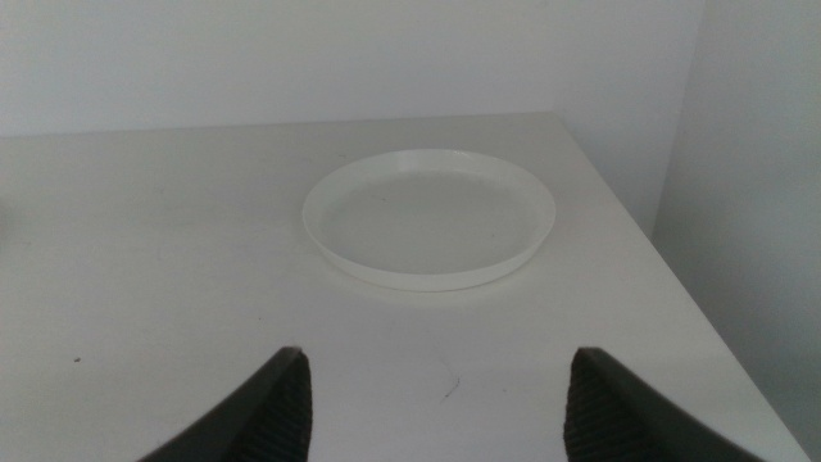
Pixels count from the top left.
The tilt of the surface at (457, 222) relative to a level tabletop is 1 deg.
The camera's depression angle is 32 deg.
